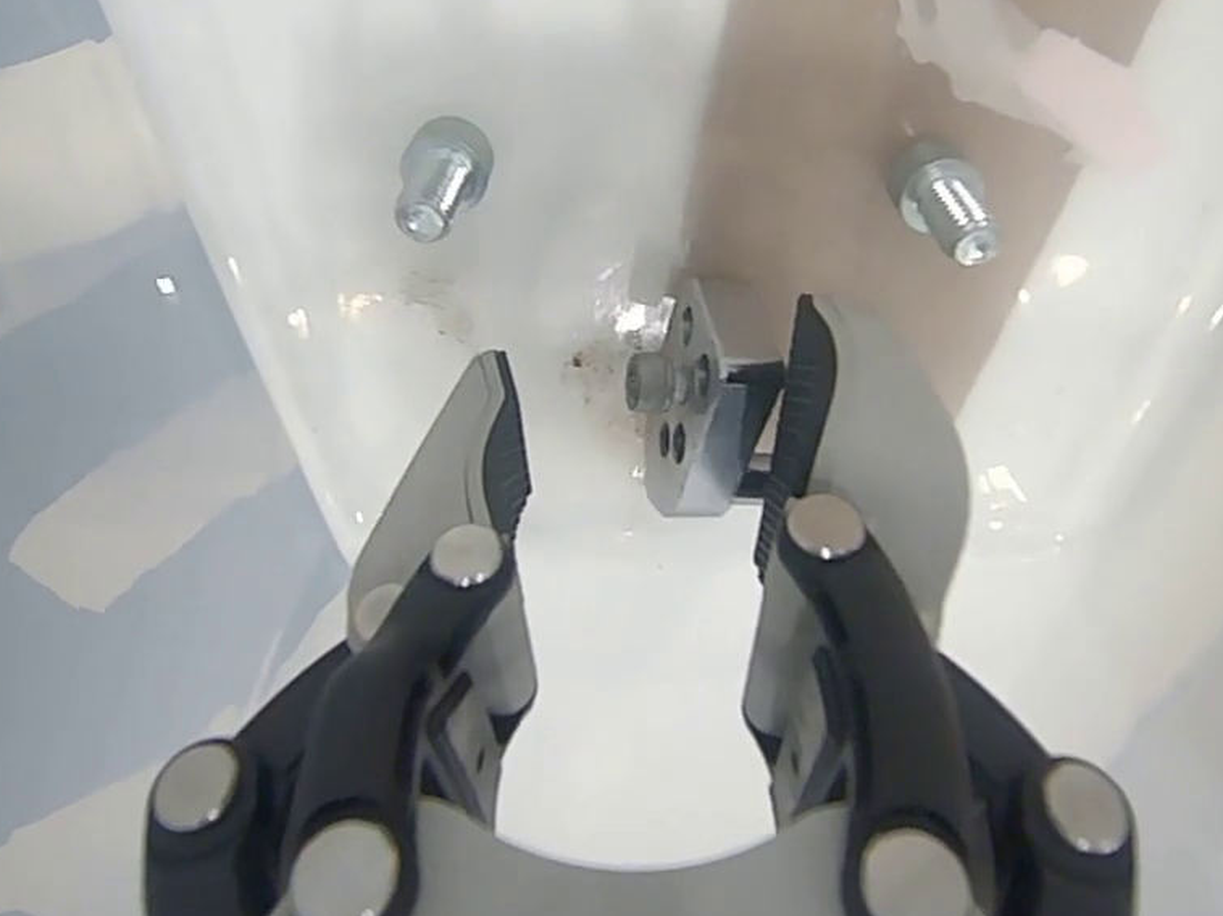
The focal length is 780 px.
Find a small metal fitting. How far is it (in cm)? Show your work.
Location: (447, 162)
Endpoints: (400, 167), (484, 192)
Apparent span = sqrt((484 - 400)^2 + (192 - 167)^2) = 88 px
Real span: about 1.3 cm
Distance = focal length * real span / apparent span = 780 * 1.3 / 88 = 11.5 cm
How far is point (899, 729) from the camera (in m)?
0.069
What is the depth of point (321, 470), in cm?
15.6
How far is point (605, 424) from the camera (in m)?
0.154
